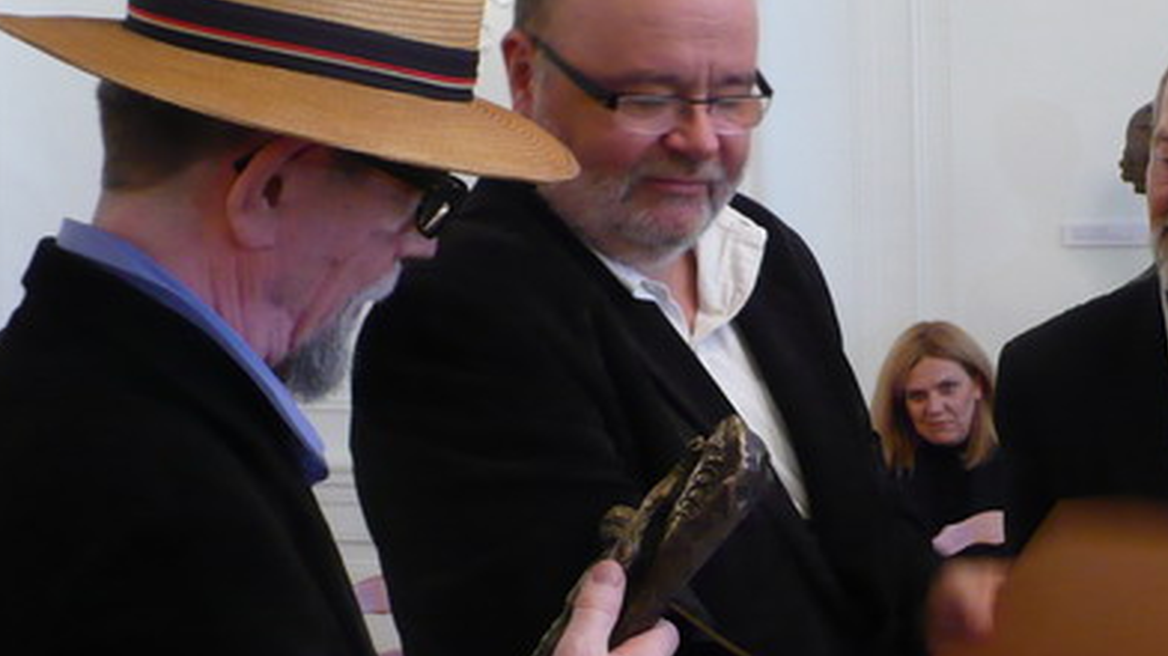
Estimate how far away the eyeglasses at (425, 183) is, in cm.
126.5
